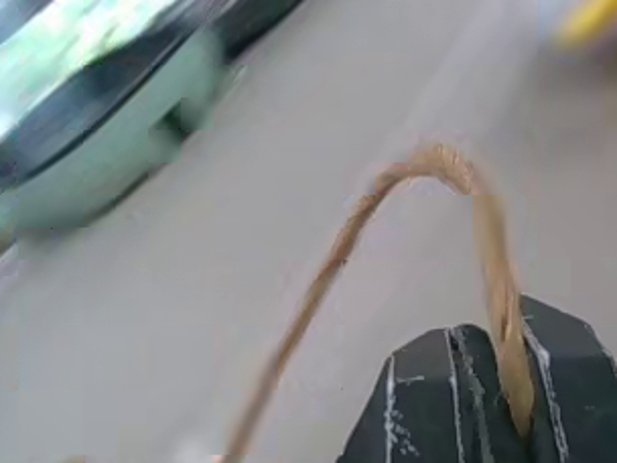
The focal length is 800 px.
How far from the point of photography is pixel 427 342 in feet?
0.266

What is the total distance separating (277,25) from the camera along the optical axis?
2.045 feet

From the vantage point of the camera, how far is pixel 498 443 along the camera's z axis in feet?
0.218

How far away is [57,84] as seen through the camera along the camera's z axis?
596mm

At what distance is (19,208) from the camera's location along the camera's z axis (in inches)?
20.95

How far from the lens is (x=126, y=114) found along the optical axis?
1.646 ft

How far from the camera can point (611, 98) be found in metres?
0.268

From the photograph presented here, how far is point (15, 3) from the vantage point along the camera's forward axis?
0.854 m

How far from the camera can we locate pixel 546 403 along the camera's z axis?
0.068 m
